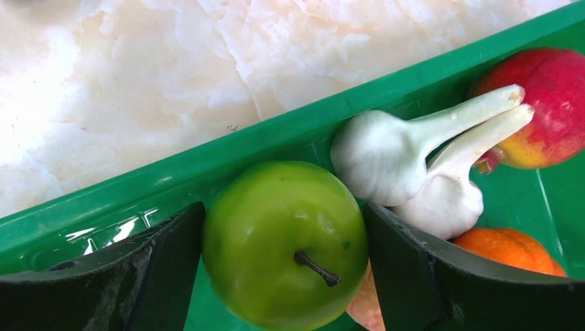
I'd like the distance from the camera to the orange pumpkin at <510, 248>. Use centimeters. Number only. 18
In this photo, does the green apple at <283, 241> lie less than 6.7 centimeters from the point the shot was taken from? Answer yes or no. no
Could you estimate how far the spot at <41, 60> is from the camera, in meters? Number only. 0.15
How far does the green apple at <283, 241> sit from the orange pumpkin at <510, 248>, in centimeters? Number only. 15
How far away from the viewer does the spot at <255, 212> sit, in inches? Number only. 4
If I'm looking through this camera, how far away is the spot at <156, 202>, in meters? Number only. 0.17
